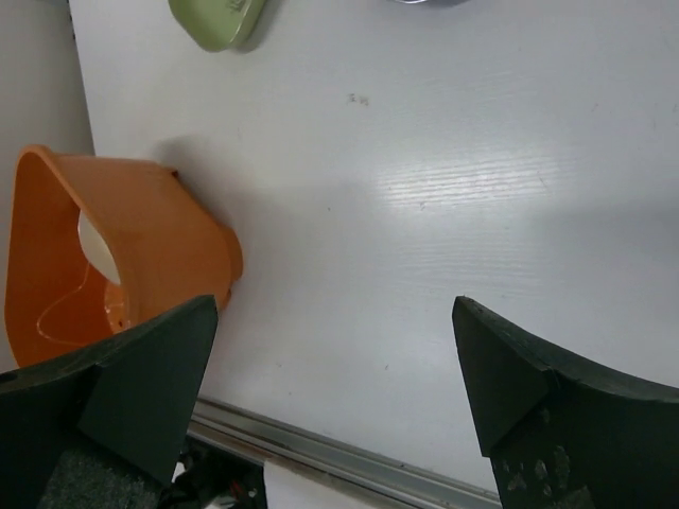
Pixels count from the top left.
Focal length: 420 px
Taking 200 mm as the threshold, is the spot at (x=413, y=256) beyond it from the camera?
Yes.
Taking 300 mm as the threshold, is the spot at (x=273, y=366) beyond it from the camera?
Yes.
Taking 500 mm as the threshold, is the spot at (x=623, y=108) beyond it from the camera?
No.
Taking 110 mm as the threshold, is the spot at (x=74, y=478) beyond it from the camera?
No.
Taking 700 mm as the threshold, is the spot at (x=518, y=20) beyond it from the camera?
No.
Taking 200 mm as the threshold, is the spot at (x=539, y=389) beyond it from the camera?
No.
